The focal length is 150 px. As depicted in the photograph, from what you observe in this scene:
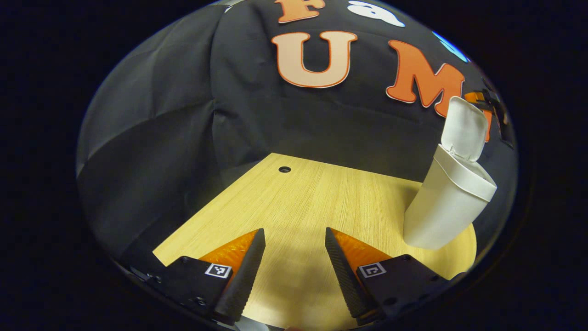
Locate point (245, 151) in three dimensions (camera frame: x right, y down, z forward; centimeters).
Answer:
(-22.9, -8.8, 67.4)

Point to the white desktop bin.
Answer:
[443, 207]

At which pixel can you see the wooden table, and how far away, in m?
(312,202), 0.482 m

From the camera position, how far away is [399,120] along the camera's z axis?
41.7cm

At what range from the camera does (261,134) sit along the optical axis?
65.2cm

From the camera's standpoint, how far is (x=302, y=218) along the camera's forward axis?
420mm

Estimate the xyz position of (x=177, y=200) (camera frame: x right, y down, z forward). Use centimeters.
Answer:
(-43.4, 13.6, 41.1)

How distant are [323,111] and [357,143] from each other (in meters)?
0.201

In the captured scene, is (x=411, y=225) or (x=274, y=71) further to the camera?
(x=274, y=71)

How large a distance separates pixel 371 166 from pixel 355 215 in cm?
30.0

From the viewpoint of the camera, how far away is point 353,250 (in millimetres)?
98

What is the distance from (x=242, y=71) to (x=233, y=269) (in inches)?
25.66

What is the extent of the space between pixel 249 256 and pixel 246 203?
1.301 ft

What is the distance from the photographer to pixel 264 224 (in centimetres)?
39.3

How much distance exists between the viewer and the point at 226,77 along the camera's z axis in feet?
1.433

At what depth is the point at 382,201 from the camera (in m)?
0.478

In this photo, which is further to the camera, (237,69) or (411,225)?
(237,69)

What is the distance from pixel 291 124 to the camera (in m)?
0.599

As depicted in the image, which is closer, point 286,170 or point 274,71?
point 274,71
